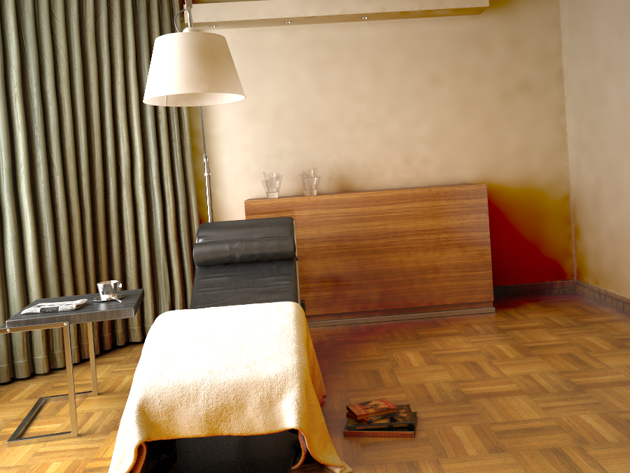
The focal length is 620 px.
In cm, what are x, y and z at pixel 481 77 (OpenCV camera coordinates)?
(127, -121, 460)

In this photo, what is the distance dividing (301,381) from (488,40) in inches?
134

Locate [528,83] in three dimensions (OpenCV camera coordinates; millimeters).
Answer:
(1627, -1163, 4612)

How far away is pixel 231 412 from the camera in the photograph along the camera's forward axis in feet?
7.05

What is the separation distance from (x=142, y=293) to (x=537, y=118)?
10.5 feet

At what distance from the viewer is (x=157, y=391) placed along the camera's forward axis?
217cm

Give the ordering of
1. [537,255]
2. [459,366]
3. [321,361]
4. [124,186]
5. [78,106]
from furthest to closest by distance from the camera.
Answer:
1. [537,255]
2. [124,186]
3. [78,106]
4. [321,361]
5. [459,366]

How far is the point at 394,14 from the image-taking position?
14.4ft

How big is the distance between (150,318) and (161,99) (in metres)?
1.81

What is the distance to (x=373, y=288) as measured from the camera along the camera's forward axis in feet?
14.0

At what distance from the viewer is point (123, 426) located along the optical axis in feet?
7.19

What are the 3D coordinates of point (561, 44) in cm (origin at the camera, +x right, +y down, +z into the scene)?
(189, -146, 459)

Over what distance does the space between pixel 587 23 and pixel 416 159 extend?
1.52 m

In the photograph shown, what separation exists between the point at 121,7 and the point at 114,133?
0.83 meters

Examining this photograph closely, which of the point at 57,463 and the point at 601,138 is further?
the point at 601,138

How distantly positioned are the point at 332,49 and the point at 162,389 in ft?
10.2

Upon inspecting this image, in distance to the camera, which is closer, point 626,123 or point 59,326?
point 59,326

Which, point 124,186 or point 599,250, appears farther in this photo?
point 599,250

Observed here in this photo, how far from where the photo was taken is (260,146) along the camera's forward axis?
4596 millimetres

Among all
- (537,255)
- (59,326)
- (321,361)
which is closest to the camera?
(59,326)

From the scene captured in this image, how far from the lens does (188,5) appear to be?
270cm

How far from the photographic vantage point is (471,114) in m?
4.62

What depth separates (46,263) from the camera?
3647 mm
